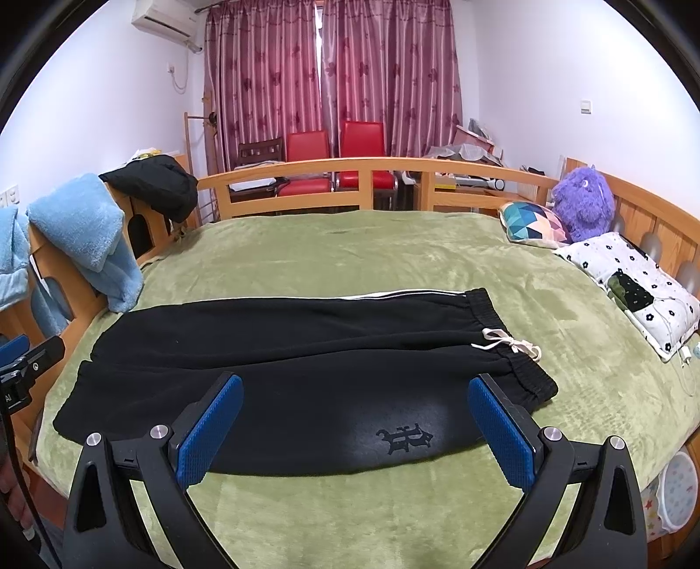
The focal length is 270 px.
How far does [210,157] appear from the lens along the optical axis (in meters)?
2.146

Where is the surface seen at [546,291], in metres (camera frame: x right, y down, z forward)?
(0.538, -0.018, 0.627)

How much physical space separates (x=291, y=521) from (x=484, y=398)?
0.292 metres

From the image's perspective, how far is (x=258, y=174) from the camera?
102.7 centimetres

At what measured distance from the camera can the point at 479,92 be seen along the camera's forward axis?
1851mm

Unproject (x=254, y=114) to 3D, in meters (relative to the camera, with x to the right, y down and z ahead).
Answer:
(-0.917, -1.662, 1.906)

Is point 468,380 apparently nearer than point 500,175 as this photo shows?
Yes

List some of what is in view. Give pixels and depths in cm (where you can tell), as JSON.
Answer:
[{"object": "purple plush toy", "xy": [580, 201]}, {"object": "dotted pillow", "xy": [635, 280]}, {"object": "white drawstring", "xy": [514, 344], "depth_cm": 43.3}, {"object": "printed emblem", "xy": [405, 438], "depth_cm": 32.4}, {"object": "patterned cushion", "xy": [532, 223], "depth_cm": 90.4}]

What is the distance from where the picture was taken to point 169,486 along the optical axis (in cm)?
4.4

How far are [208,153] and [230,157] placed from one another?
29.9 centimetres

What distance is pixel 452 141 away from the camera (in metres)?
2.151

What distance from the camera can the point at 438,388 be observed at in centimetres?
38.2

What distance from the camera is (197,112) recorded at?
1.830 meters

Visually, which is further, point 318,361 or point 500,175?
point 500,175

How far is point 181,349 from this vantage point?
1.504 ft

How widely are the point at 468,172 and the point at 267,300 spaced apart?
3.312ft

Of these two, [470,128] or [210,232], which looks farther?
[470,128]

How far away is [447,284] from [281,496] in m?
0.599
